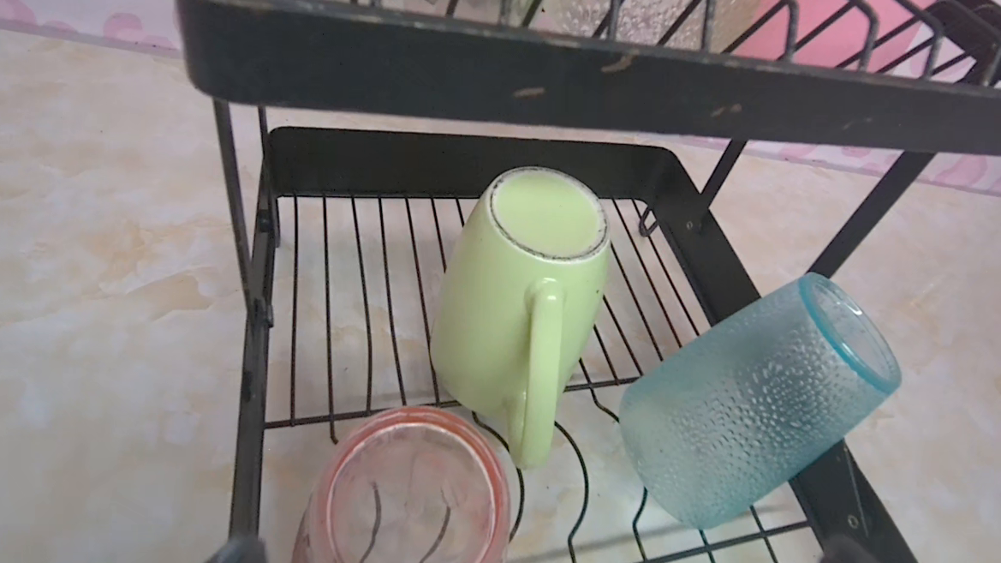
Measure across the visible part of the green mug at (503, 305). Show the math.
Actual size ≈ 7.4 cm
Endpoints: (442, 283), (588, 337)
Size in the image = √((588 - 442)² + (337 - 283)²) = 156 px
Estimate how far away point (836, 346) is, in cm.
23.6
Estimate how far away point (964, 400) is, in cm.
43.4
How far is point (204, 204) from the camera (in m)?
0.376
